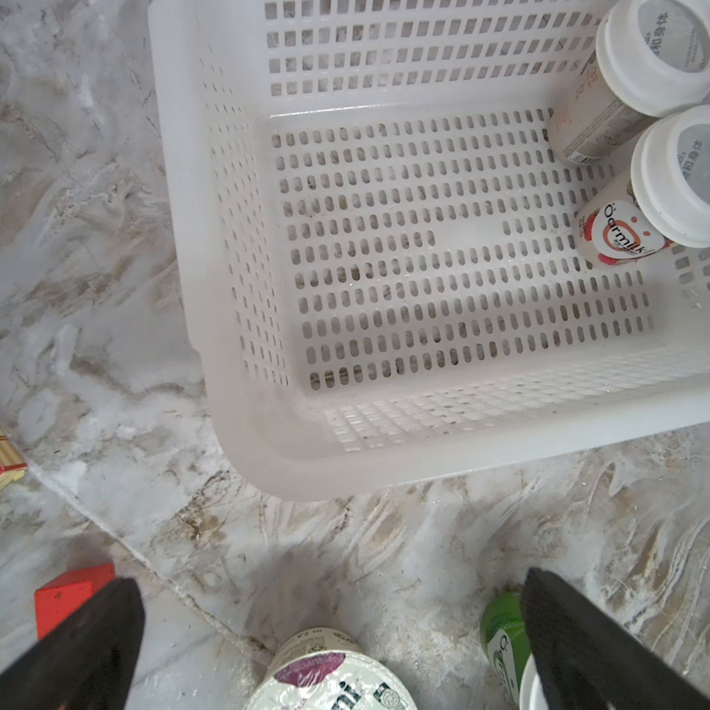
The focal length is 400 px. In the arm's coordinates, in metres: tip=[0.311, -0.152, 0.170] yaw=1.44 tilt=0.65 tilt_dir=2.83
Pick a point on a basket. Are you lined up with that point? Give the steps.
Basket: at (412, 338)
Where the gripper would land if it went straight down: (301, 499)
Gap right in the image ≈ 0.072 m
Gap up in the image ≈ 0.094 m
Image right, in the arm's axes = (cos(yaw), sin(yaw)) = (cos(1.44), sin(1.44)) = (0.130, 0.991)
Image up, in the arm's axes = (-sin(yaw), cos(yaw)) = (-0.991, 0.130)
Move = gap right · image right + gap up · image up = 0.072 · (0.130, 0.991) + 0.094 · (-0.991, 0.130) = (-0.084, 0.084) m
New position = tip + move = (0.311, -0.152) + (-0.084, 0.084) = (0.227, -0.068) m
Length of the move = √((-0.084)² + 0.084²) = 0.119 m
Lined up (within 0.02 m)? 0.119 ≥ 0.02, so no
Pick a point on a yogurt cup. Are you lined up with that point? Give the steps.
Yogurt cup: at (322, 674)
Where the gripper would land if it went straight down: (301, 499)
Gap right in the image ≈ 0.008 m
Gap up in the image ≈ -0.067 m
Image right, in the arm's axes = (cos(yaw), sin(yaw)) = (cos(1.44), sin(1.44)) = (0.130, 0.991)
Image up, in the arm's axes = (-sin(yaw), cos(yaw)) = (-0.991, 0.130)
Move = gap right · image right + gap up · image up = 0.008 · (0.130, 0.991) + (-0.067) · (-0.991, 0.130) = (0.067, -0.001) m
New position = tip + move = (0.311, -0.152) + (0.067, -0.001) = (0.378, -0.153) m
Length of the move = √(0.067² + (-0.001)²) = 0.067 m
Lined up (within 0.02 m)? 0.067 ≥ 0.02, so no
